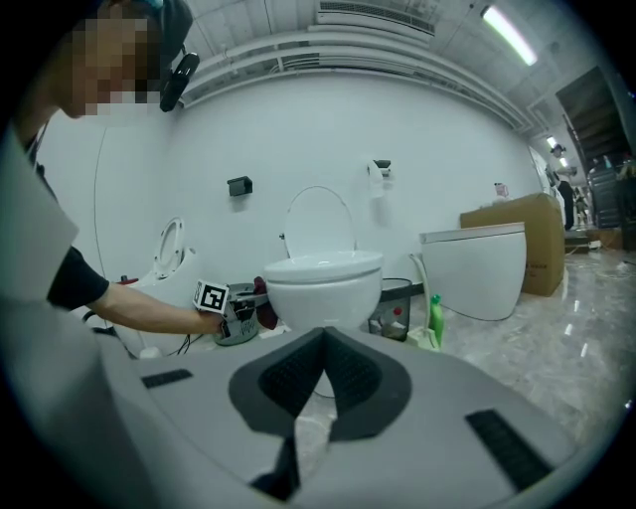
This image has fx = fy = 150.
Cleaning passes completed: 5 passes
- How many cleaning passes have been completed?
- 5 passes
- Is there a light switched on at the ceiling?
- Yes, there is.
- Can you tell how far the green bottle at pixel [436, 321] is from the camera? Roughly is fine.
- 47 cm.
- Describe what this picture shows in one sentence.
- A wide-angle view from a gripper shows a white-walled room with toilets, cleaning supplies and a cardboard box, while a person in a cap reaches in from the left holding a device with a black-and-white square marker.
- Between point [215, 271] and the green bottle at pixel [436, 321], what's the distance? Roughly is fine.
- 150 cm.
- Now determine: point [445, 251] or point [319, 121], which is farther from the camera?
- Point [319, 121].
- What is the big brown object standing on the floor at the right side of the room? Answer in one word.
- Box
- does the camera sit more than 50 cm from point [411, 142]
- Yes.
